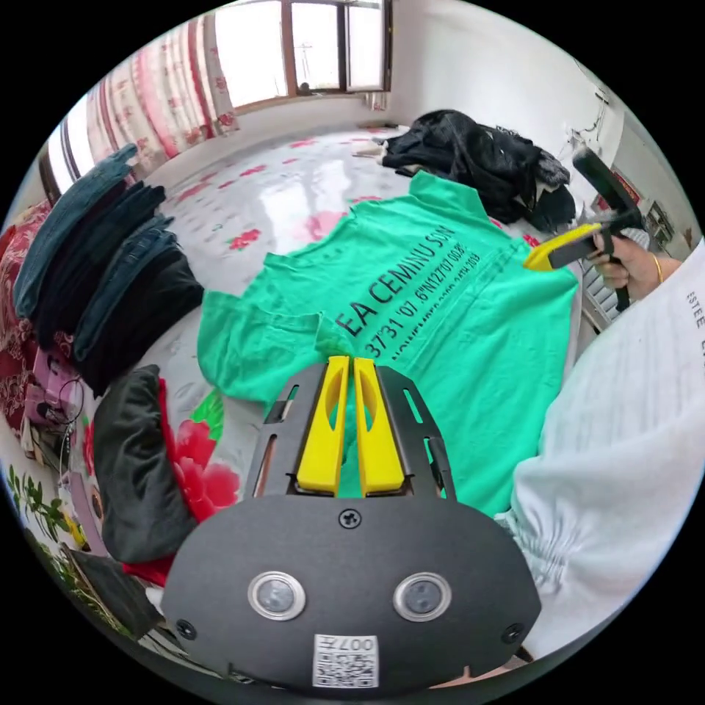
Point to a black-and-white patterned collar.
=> The camera can't see the black-and-white patterned collar from here.
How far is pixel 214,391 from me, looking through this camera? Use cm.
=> 23.4 cm
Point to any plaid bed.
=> The camera can't see the plaid bed from here.
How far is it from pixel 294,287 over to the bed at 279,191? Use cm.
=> 46.0 cm
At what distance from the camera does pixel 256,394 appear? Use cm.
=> 21.7 cm
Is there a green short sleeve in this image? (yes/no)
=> Yes
